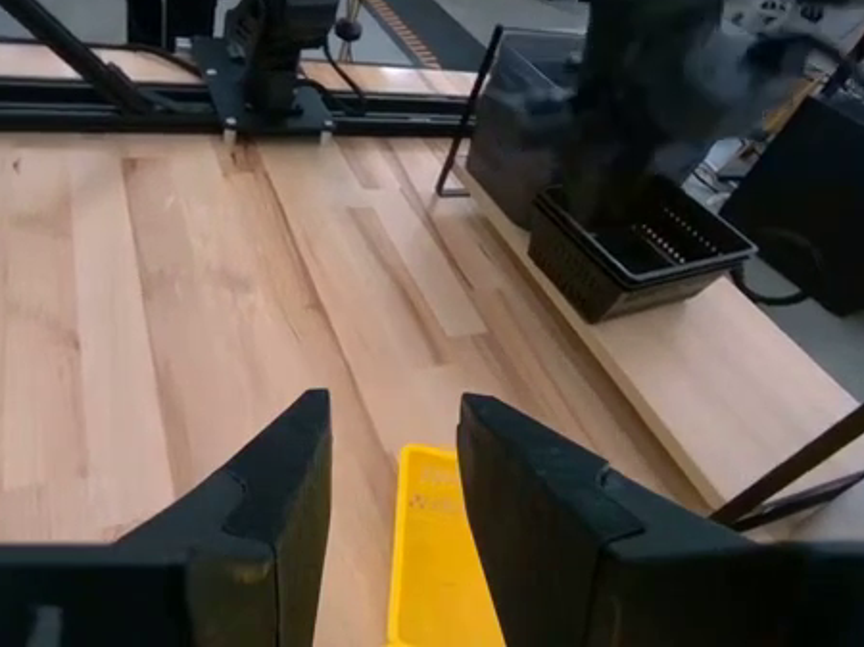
The approach depth from the fingertips to the black basket at 626,269 is about 14 inches.
The remaining forward travel before the fingers are even with the yellow basket at 444,617 is 7 inches.
The planar move that aligns the end effector with the yellow basket at 444,617 is 2 inches to the right and 9 inches down.
The lateral correction needed for the black basket at 626,269 is to the right.
